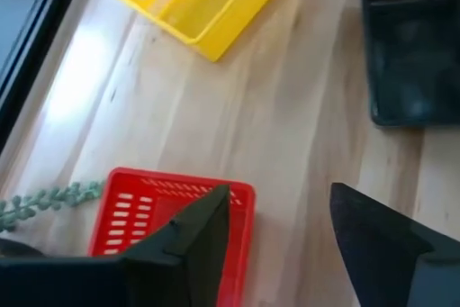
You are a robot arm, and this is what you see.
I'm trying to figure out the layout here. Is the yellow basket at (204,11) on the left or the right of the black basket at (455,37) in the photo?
left
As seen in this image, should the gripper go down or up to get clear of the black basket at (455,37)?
down
